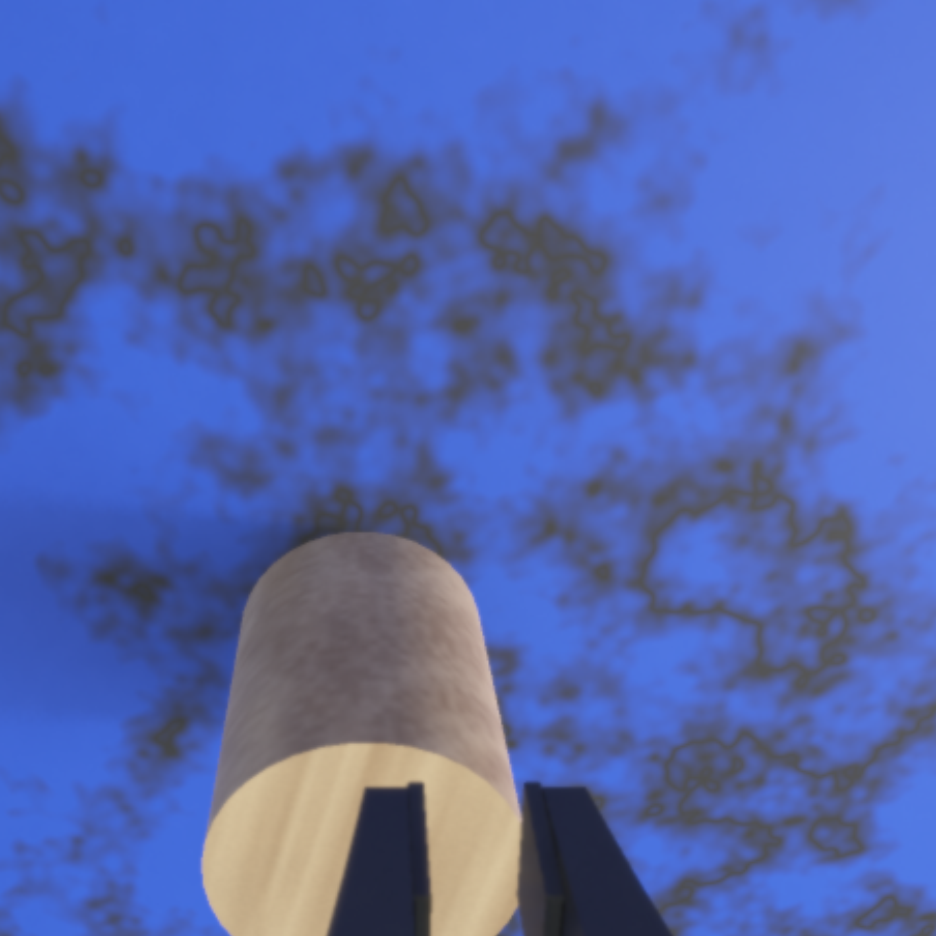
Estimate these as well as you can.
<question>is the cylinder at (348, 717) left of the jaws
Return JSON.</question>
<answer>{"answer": true}</answer>
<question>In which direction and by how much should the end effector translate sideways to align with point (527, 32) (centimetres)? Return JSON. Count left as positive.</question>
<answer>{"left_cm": -1.3}</answer>
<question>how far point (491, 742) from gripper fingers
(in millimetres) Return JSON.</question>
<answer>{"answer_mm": 45}</answer>
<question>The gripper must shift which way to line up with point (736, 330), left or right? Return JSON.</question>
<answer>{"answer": "right"}</answer>
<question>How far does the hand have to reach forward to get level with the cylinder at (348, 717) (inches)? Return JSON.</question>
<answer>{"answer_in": 1.3}</answer>
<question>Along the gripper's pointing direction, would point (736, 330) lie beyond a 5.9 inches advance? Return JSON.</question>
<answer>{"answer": false}</answer>
